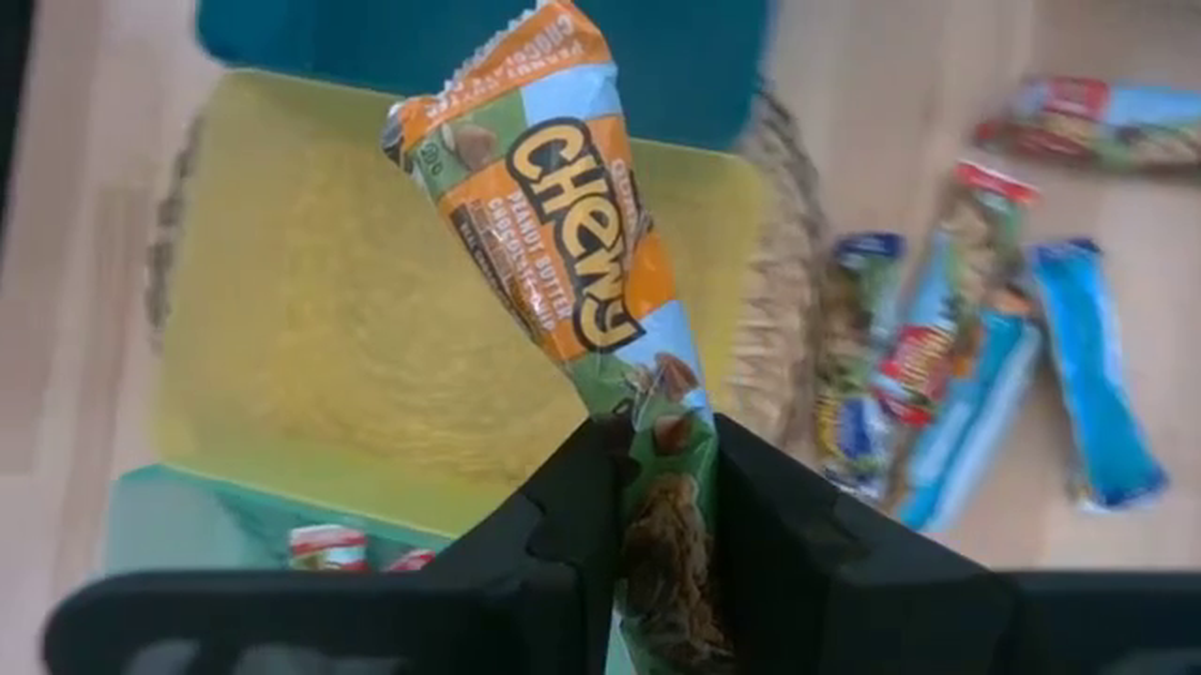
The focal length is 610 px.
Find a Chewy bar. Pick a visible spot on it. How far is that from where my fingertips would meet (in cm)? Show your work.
Where the fingertips would meet: pixel (658, 440), depth ≈ 10.9 cm
Chewy bar: pixel (1115, 124), depth ≈ 28.3 cm
Forward = object depth - fingertip depth = 28.3 - 10.9 = 17.4 cm
Right of the fingertips ≈ 23.3 cm
Down from the fingertips ≈ -11.8 cm
Straight-line distance = √(forward² + right² + down²) = √(17.4² + 23.3² + (-11.8)²) = 31.4 cm
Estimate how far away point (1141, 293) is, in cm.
30.4
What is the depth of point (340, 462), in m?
0.331
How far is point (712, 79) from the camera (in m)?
0.319
